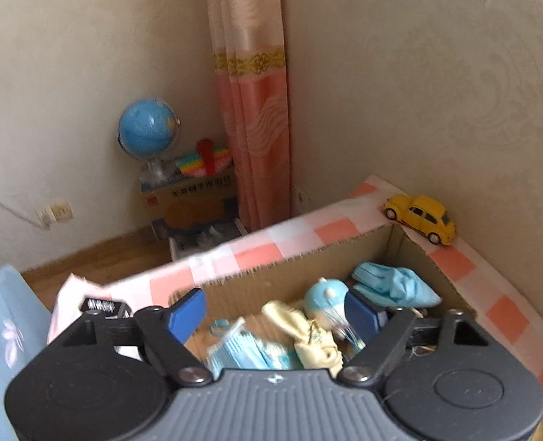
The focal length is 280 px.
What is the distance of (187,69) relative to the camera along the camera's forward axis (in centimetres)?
87.3

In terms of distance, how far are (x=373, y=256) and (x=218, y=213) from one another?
2.521 ft

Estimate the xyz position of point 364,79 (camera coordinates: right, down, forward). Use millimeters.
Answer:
(165, -254, 431)

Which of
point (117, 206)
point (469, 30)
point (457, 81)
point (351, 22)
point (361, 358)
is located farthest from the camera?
point (117, 206)

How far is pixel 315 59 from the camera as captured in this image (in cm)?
53.8

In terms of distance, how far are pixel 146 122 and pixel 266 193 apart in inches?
17.16

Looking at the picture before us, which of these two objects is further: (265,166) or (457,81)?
(265,166)

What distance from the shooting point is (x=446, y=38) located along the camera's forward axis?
0.249m

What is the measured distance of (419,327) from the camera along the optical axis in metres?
0.081

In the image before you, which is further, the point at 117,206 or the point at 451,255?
the point at 117,206

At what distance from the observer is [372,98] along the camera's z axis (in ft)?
1.419

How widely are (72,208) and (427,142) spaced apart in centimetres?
121.6

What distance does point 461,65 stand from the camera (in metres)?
0.249

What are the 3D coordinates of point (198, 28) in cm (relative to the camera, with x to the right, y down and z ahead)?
(-26.3, -69.3, 79.5)

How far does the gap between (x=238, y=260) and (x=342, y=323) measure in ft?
0.517

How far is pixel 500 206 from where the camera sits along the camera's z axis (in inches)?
10.46

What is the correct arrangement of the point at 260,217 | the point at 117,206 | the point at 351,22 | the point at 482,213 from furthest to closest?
the point at 117,206
the point at 260,217
the point at 351,22
the point at 482,213

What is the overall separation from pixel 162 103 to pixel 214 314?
788mm

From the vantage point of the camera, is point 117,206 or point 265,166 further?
point 117,206

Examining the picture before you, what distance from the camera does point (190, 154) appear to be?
3.282 feet

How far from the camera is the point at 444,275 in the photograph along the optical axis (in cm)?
21.1

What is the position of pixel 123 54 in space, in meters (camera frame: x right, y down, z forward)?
(-0.516, -0.582, 0.736)

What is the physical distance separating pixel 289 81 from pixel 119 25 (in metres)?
0.644
